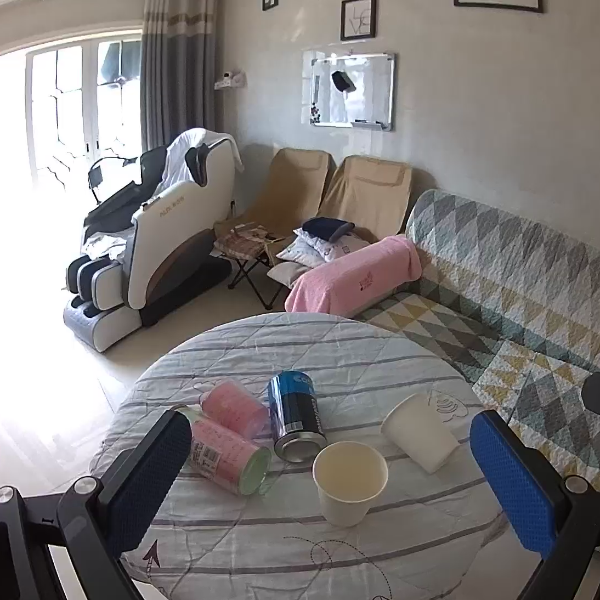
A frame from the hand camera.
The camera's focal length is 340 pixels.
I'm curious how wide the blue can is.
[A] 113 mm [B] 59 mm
[B] 59 mm
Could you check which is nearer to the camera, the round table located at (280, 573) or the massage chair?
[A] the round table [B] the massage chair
[A] the round table
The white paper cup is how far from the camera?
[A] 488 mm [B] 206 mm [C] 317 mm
[C] 317 mm
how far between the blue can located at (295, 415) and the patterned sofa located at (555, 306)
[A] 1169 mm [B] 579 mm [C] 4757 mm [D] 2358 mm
[A] 1169 mm
